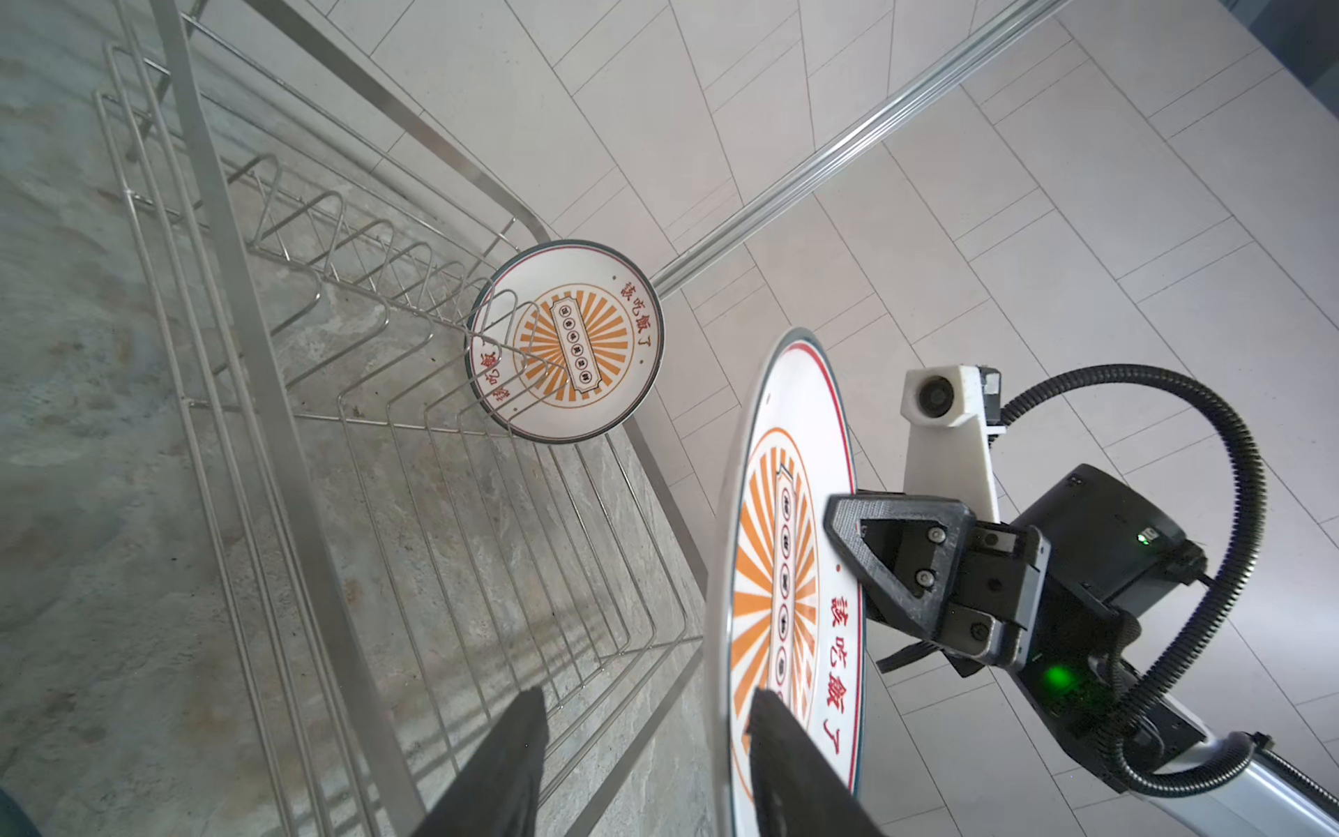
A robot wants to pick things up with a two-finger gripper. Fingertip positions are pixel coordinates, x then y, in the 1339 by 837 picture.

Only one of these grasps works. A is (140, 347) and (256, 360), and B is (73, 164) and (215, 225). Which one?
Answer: B

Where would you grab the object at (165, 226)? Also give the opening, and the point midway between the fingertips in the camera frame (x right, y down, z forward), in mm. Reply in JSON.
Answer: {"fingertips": [[115, 191], [188, 219]], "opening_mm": 30, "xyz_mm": [-270, -124, 255]}

